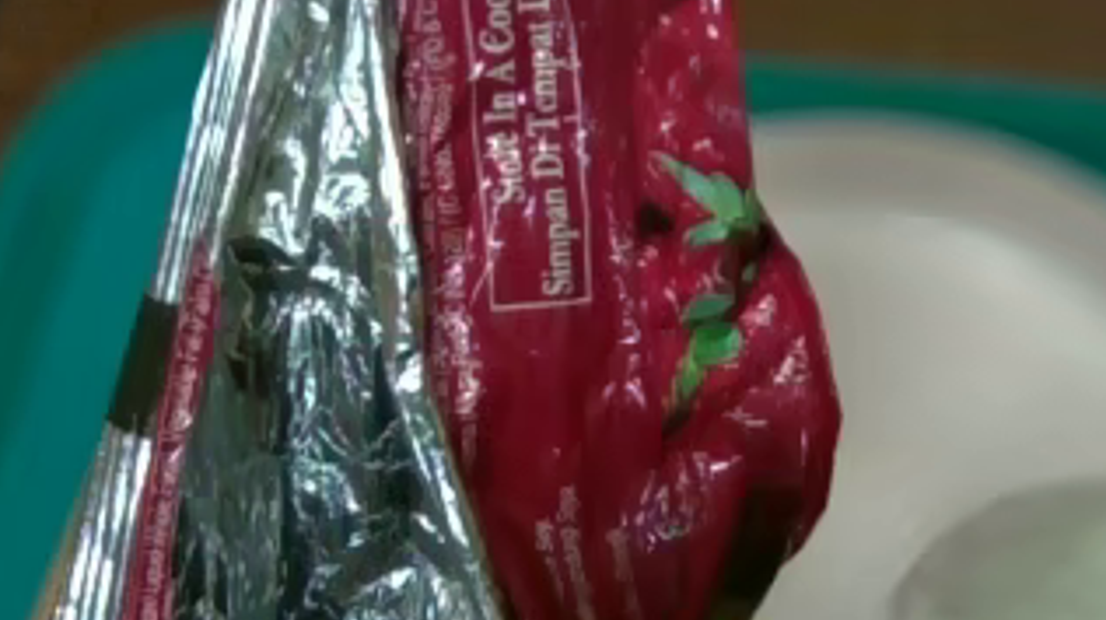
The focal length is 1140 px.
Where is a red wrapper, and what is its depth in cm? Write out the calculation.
Pixel: (628, 334)
Endpoints: (439, 404), (821, 334)
Span in the image = sqrt((821 - 439)**2 + (404 - 334)**2) = 388 px
Real span ~ 3.0 cm
Depth = focal length * real span / span in the image = 1140 * 3.0 / 388 = 8.8 cm
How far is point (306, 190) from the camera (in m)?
0.086
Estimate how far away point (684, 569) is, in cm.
8.2
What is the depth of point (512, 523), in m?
0.080
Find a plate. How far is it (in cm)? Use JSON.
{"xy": [1055, 359], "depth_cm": 21.6}
